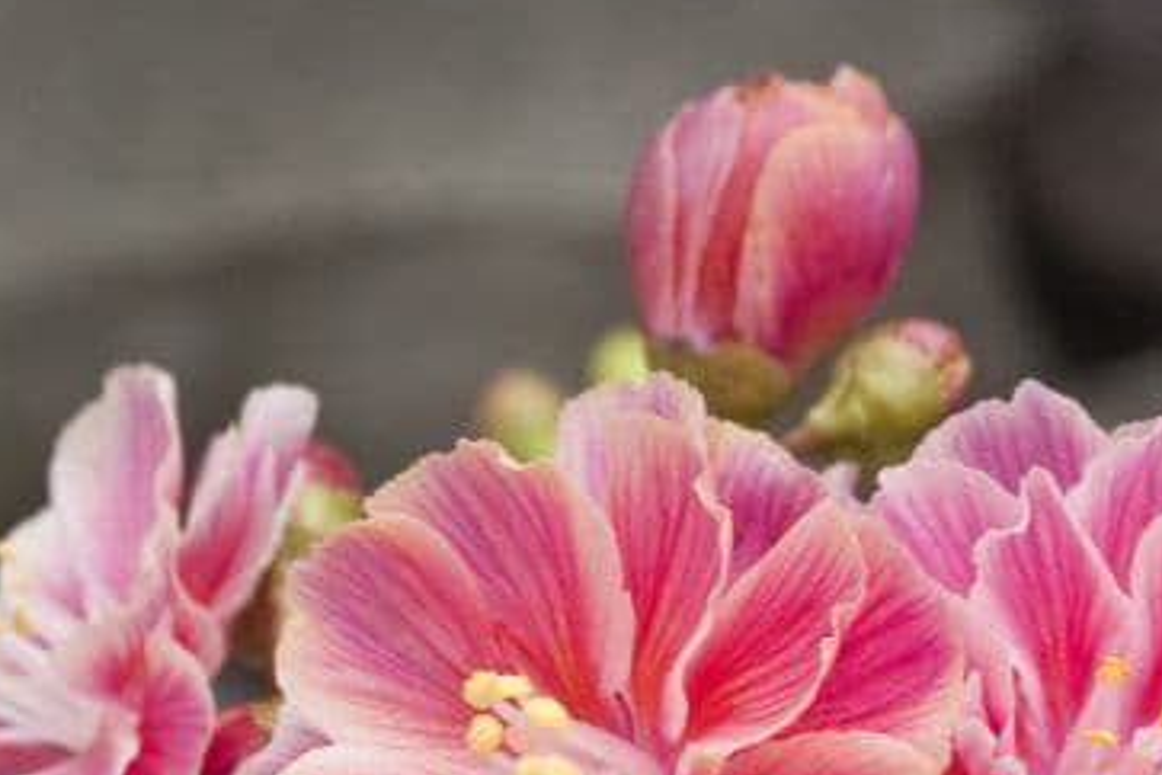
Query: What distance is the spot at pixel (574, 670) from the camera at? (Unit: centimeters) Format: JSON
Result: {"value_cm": 23.9}
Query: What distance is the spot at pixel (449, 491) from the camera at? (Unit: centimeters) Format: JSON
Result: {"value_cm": 23.5}
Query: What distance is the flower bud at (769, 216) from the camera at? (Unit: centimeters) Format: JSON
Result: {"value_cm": 25.4}
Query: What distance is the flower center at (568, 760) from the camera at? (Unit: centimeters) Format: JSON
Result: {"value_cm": 23.6}
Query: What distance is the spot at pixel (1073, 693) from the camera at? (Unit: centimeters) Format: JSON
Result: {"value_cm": 24.0}
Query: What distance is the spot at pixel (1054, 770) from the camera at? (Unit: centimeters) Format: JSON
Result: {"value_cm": 24.0}
